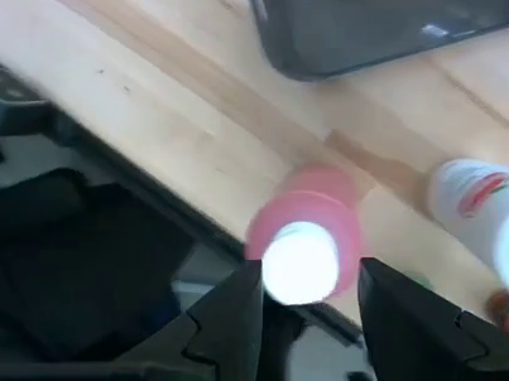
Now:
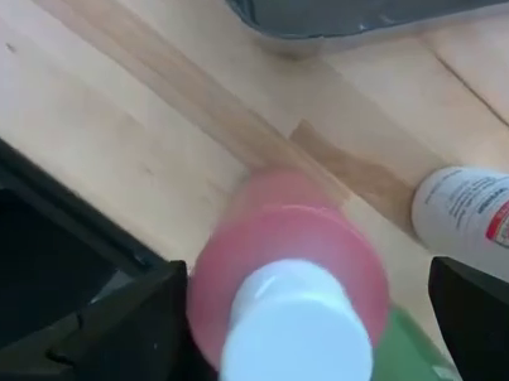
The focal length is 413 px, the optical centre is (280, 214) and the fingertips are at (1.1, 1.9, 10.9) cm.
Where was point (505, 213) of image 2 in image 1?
[469, 194]
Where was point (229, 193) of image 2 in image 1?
[278, 184]
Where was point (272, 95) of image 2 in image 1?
[310, 111]
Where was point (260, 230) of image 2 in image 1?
[286, 209]
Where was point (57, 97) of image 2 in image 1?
[156, 121]
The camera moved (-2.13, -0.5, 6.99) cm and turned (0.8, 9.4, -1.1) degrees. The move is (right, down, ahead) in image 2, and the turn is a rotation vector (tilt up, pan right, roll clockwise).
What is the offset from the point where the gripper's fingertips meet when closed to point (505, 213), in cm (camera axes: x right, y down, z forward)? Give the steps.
Match in image 1: (469, 194)
Lens distortion: small
Without the rotation = (469, 194) rotated by (-0.8, -9.4, 1.1) degrees = (392, 204)
Parallax in x = 392 - 505 = -113 px
Pixels from centre = 392 - 280 = 112 px
Depth = (focal length * move right - pixels from centre * move ahead) / parallax = (413 * (-2.13) - 112 * 6.99) / (-113) = (-879.69 - 782.88) / (-113) = -1662.57 / (-113) = 14.7 cm
Right of the camera = (x - centre x) * depth / focal length = (505 - 280) * 14.7 / 413 = 8.0 cm
Down from the camera = (y - centre y) * depth / focal length = (213 - 214) * 14.7 / 413 = 0.0 cm
Offset = (right, down, depth) - fingertips = (8.0, 0.0, 14.7) - (1.1, 1.9, 10.9) = (6.9, -1.9, 3.8) cm
Would the fingertips close on that exact spot? no
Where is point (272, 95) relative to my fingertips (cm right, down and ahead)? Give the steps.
Match in image 1: (310, 111)
Lens distortion: small
Without the rotation = (310, 111) rotated by (-0.8, -9.4, 1.1) degrees = (244, 117)
Parallax in x = 244 - 272 = -28 px
Pixels from centre = 244 - 280 = -36 px
Depth = (focal length * move right - pixels from centre * move ahead) / parallax = (413 * (-2.13) - (-36) * 6.99) / (-28) = (-879.69 - (-251.64)) / (-28) = -628.05 / (-28) = 22.4 cm
Right of the camera = (x - centre x) * depth / focal length = (272 - 280) * 22.4 / 413 = -0.4 cm
Down from the camera = (y - centre y) * depth / focal length = (95 - 214) * 22.4 / 413 = -6.5 cm
Offset = (right, down, depth) - fingertips = (-0.4, -6.5, 22.4) - (1.1, 1.9, 10.9) = (-1.5, -8.4, 11.5) cm
Would the fingertips close on that exact spot? no
